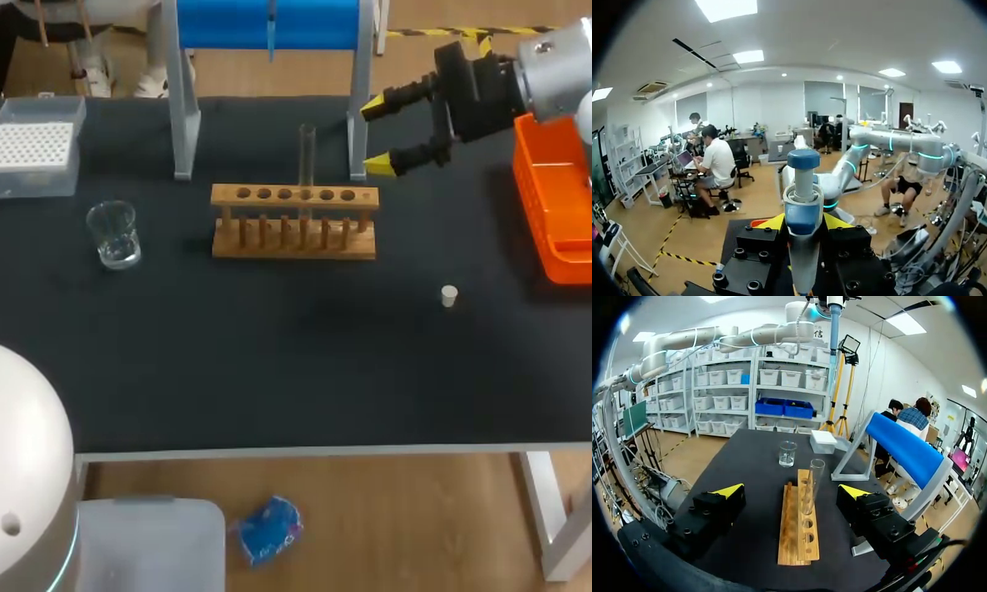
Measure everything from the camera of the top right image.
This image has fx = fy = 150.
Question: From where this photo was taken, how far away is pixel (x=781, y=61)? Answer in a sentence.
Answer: That's 308 centimeters.

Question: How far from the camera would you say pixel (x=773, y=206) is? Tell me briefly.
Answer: Around 212 centimeters.

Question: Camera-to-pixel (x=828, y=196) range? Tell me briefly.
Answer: Roughly 47 centimeters.

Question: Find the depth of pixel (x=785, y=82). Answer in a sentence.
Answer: I'd estimate 497 centimeters.

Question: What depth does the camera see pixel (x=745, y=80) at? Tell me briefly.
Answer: Somewhere near 426 centimeters.

